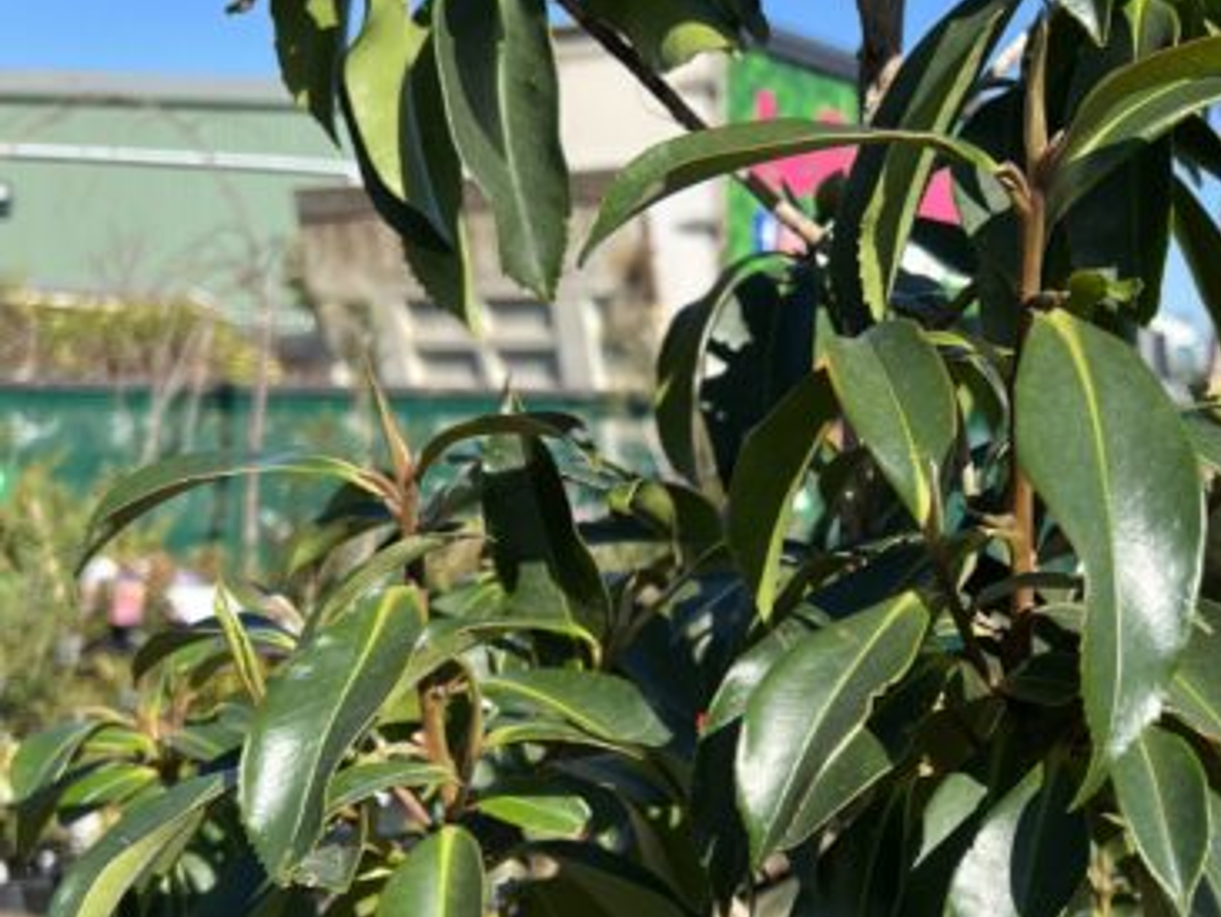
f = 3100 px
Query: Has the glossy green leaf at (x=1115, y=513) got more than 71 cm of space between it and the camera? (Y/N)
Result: Y.
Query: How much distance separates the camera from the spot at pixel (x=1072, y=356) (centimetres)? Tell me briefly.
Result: Close to 105 cm.
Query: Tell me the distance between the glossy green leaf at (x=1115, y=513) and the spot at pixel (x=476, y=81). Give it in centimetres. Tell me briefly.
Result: Just about 38 cm.
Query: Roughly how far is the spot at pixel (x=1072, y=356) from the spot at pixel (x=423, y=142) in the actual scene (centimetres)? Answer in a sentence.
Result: I get 36 cm.
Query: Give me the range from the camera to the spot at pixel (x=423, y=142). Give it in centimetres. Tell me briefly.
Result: About 128 cm from the camera.
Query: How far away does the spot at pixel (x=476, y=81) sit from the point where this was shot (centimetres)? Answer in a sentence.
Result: The camera is 124 cm from the spot at pixel (x=476, y=81).
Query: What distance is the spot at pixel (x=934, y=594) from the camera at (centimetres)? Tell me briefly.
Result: Maybe 112 cm.
